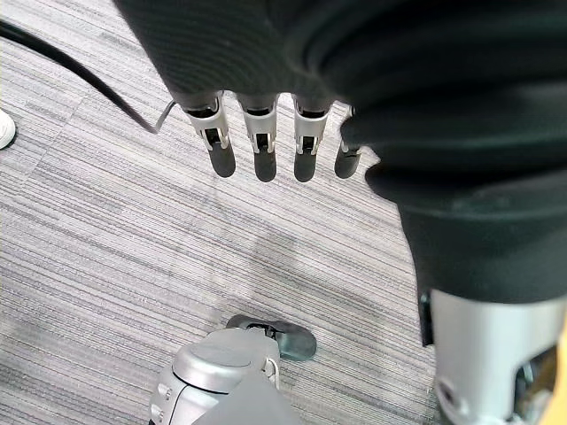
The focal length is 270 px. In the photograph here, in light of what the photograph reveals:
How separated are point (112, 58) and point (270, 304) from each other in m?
0.627

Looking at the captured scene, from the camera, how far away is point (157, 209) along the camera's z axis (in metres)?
0.543

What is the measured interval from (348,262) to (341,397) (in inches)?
10.39

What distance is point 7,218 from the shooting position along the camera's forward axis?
1.622ft

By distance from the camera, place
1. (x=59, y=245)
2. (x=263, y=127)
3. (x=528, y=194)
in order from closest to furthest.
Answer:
(x=528, y=194)
(x=263, y=127)
(x=59, y=245)

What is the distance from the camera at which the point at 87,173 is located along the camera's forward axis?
21.00 inches

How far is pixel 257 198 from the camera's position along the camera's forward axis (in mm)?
583

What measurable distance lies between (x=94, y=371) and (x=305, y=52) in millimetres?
620

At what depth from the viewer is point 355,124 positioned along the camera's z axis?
0.205 feet

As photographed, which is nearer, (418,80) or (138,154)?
(418,80)

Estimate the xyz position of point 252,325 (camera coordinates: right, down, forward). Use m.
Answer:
(-0.073, 0.192, 0.494)

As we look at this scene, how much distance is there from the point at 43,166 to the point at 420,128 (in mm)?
701

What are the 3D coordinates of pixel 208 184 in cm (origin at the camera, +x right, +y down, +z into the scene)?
(-17.7, -7.7, 57.0)

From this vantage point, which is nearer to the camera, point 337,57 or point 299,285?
point 337,57

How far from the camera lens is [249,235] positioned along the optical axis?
0.564 m

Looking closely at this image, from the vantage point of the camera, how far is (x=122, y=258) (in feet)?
1.692

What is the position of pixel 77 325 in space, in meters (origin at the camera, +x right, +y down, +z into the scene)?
(-0.385, 0.188, 0.482)

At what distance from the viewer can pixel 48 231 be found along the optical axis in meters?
0.502

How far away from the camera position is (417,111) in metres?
0.047

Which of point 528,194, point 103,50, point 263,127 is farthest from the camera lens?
point 103,50

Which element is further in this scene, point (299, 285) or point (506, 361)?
point (299, 285)

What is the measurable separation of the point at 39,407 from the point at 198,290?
318 millimetres

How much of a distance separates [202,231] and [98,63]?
430 millimetres
